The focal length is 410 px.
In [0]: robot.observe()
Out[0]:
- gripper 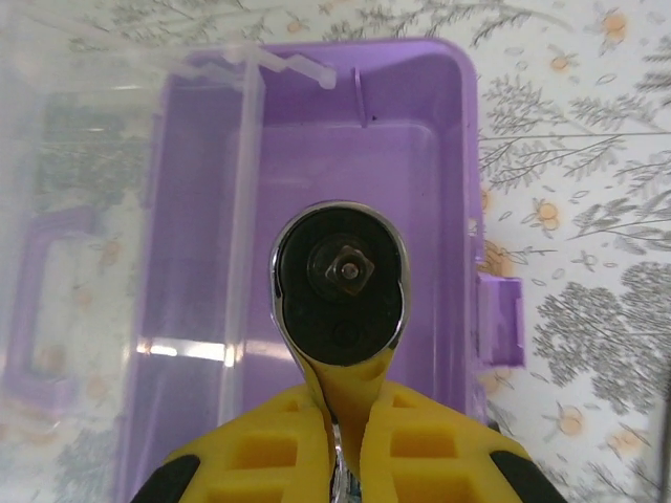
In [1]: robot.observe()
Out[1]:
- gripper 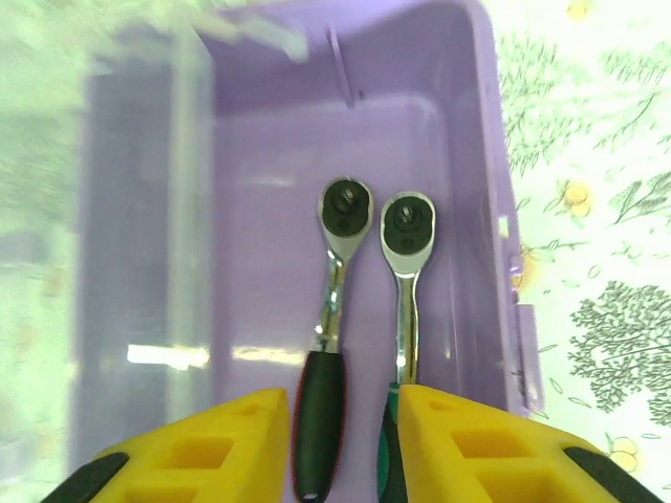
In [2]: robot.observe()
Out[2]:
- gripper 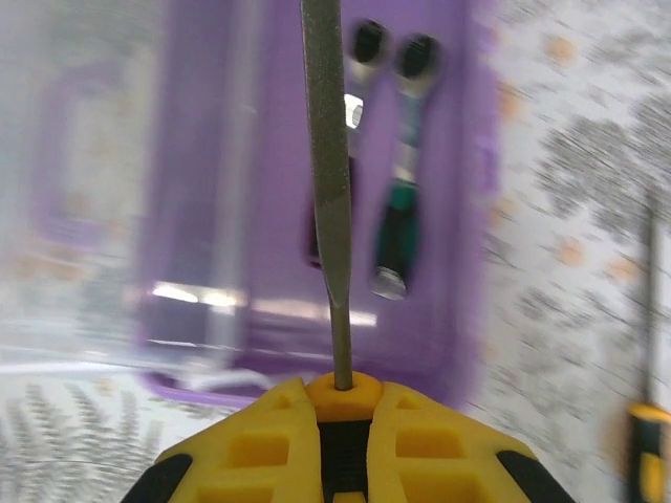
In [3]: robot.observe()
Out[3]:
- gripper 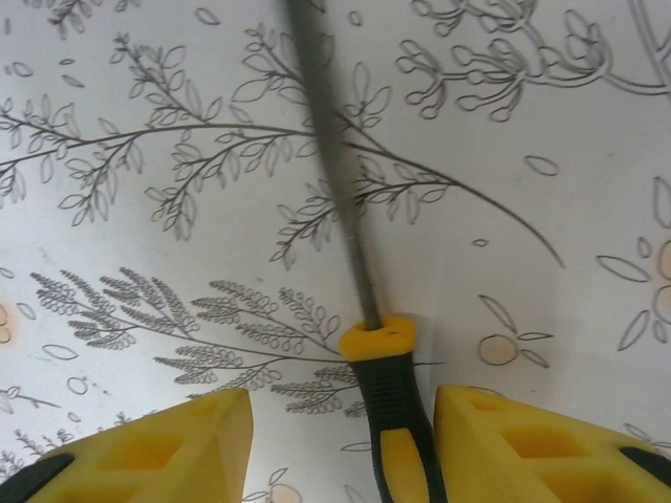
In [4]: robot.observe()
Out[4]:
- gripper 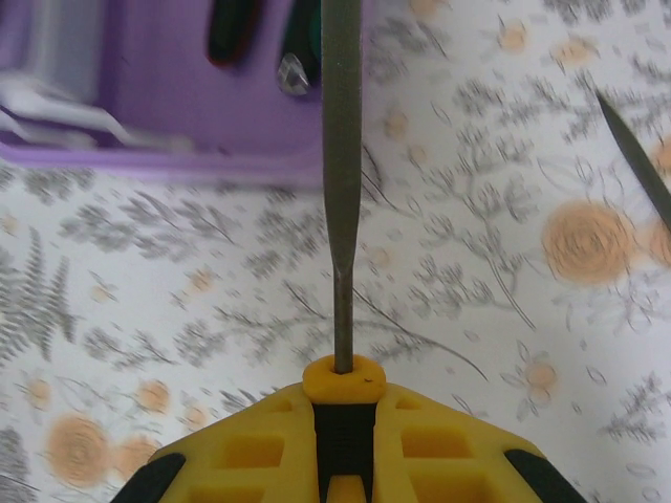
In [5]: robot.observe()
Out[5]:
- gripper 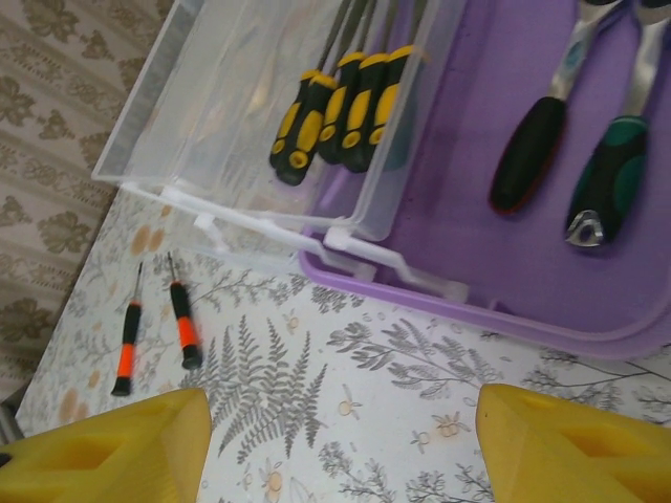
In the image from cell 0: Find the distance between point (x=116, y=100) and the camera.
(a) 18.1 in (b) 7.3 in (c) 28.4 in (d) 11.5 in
d
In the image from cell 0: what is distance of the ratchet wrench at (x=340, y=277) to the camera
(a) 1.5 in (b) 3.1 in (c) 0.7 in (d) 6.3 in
b
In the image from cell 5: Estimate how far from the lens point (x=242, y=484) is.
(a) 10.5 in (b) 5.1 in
a
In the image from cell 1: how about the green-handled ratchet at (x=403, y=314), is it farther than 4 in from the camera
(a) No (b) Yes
b
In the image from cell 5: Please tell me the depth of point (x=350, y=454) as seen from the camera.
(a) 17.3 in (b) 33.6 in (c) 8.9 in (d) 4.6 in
c
